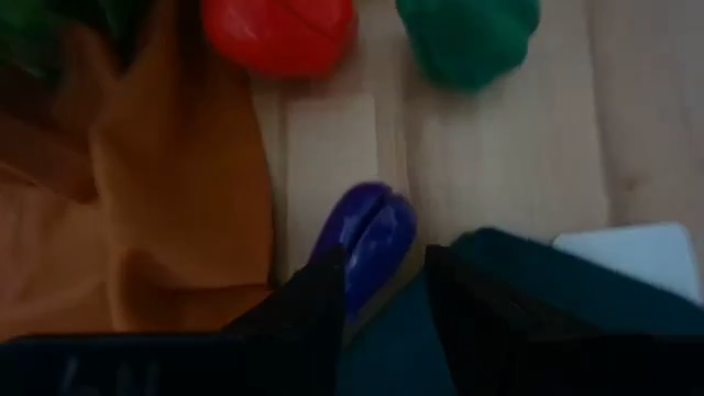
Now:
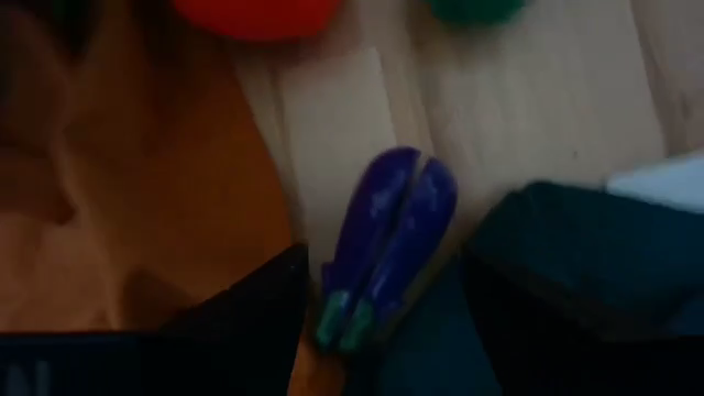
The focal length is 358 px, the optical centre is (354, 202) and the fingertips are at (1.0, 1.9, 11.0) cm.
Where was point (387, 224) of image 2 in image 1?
[351, 242]
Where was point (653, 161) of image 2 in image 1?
[597, 226]
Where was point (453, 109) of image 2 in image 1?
[430, 155]
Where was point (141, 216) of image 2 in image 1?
[151, 206]
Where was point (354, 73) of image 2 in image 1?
[351, 113]
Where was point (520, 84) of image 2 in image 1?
[490, 143]
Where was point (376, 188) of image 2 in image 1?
[348, 213]
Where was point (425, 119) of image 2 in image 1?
[404, 160]
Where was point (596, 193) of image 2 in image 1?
[540, 244]
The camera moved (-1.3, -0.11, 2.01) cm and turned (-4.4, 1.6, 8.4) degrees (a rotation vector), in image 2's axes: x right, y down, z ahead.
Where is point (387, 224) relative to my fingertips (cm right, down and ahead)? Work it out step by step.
In image 1: (351, 242)
Lens distortion: small
With the camera's turn undone = (351, 242) rotated by (4.4, -1.6, -8.4) degrees = (345, 215)
Shift in x = 345 - 387 = -42 px
Pixels from centre = 345 - 354 = -9 px
Depth = (focal length · move right - pixels from centre · move ahead) / shift = (358 · (-1.3) - (-9) · 2.01) / (-42) = (-465.4 - (-18.09)) / (-42) = -447.31 / (-42) = 10.7 cm
Right of the camera = (x - centre x) · depth / focal length = (387 - 354) · 10.7 / 358 = 1.0 cm
Down from the camera = (y - centre y) · depth / focal length = (224 - 202) · 10.7 / 358 = 0.7 cm
From the fingertips = (right, down, depth) - fingertips = (1.0, 0.7, 10.7) - (1.0, 1.9, 11.0) = (0.0, -1.2, -0.3) cm
Would the fingertips close on that exact spot? maybe
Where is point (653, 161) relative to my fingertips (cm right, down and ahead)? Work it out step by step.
In image 1: (597, 226)
Lens distortion: small
With the camera's turn undone = (597, 226) rotated by (4.4, -1.6, -8.4) degrees = (582, 164)
Shift in x = 582 - 653 = -71 px
Pixels from centre = 582 - 354 = 228 px
Depth = (focal length · move right - pixels from centre · move ahead) / shift = (358 · (-1.3) - 228 · 2.01) / (-71) = (-465.4 - 458.28) / (-71) = -923.68 / (-71) = 13.0 cm
Right of the camera = (x - centre x) · depth / focal length = (653 - 354) · 13.0 / 358 = 10.9 cm
Down from the camera = (y - centre y) · depth / focal length = (161 - 202) · 13.0 / 358 = -1.5 cm
From the fingertips = (right, down, depth) - fingertips = (10.9, -1.5, 13.0) - (1.0, 1.9, 11.0) = (9.9, -3.4, 2.0) cm
Would the fingertips close on that exact spot? no
